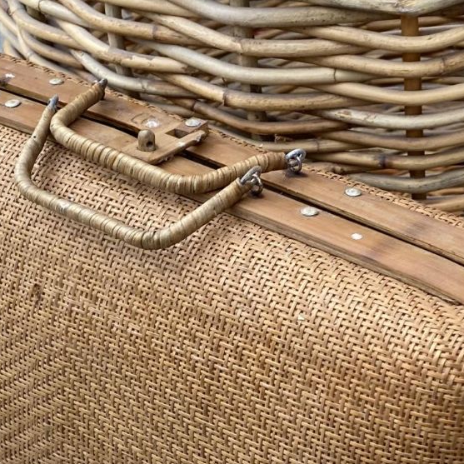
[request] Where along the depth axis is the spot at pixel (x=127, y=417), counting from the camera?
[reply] The spot at pixel (x=127, y=417) sits 35.9in from the camera.
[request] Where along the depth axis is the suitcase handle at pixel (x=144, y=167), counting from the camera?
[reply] The suitcase handle at pixel (x=144, y=167) sits 35.2in from the camera.
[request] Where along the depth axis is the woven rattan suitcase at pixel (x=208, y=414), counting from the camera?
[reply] The woven rattan suitcase at pixel (x=208, y=414) sits 34.8in from the camera.
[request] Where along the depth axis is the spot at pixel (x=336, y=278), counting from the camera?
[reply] The spot at pixel (x=336, y=278) sits 33.5in from the camera.
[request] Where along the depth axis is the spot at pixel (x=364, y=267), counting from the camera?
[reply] The spot at pixel (x=364, y=267) sits 33.7in from the camera.
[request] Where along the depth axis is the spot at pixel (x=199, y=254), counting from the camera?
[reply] The spot at pixel (x=199, y=254) sits 34.6in from the camera.
